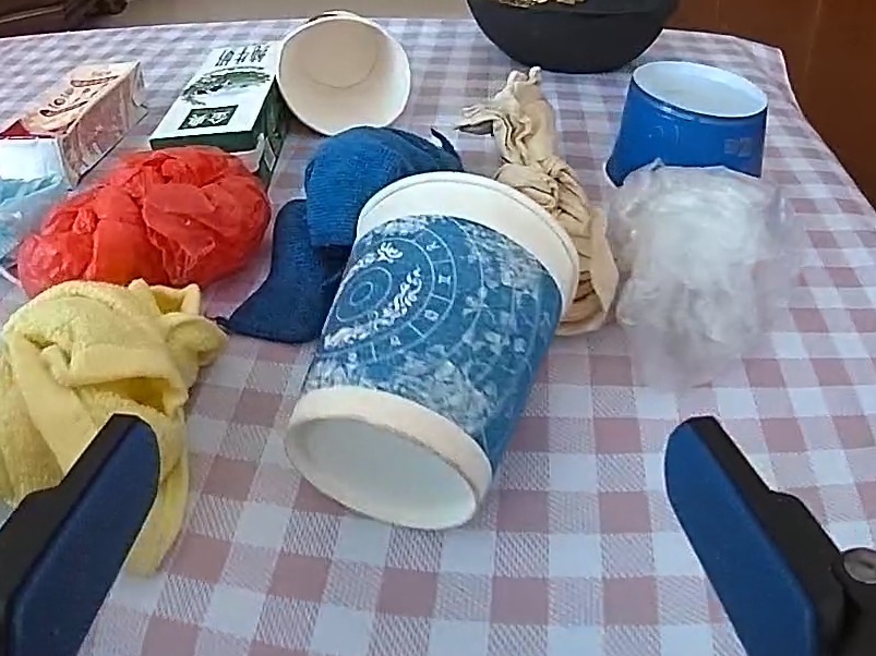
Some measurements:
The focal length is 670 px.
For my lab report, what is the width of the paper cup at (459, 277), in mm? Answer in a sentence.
Width-wise, the paper cup at (459, 277) comes in at 56 mm.
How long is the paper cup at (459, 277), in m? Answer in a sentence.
The estimate for the length of the paper cup at (459, 277) is 0.101 m.
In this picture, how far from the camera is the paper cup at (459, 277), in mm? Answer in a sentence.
The distance from the camera to the paper cup at (459, 277) is 173 mm.
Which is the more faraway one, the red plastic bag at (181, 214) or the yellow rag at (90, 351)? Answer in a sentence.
Of the two, the red plastic bag at (181, 214) and the yellow rag at (90, 351), the farther is the red plastic bag.
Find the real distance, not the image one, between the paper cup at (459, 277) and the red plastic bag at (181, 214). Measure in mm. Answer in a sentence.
The paper cup at (459, 277) and the red plastic bag at (181, 214) sit about 119 mm from each other.
